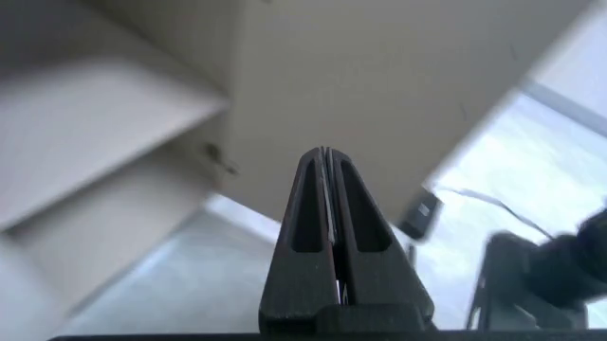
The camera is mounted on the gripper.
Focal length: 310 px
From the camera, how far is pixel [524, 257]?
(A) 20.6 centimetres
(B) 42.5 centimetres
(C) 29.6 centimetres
(B)
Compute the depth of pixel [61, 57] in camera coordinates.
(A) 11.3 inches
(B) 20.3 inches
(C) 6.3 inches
(B)
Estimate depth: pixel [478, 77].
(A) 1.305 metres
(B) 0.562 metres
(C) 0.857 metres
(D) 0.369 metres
(D)
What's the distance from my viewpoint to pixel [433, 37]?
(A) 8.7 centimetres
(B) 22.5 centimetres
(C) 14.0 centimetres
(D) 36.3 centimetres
(D)
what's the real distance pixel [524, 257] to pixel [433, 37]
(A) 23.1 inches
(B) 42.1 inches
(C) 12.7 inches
(C)
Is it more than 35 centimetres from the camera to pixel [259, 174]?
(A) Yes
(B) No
(A)
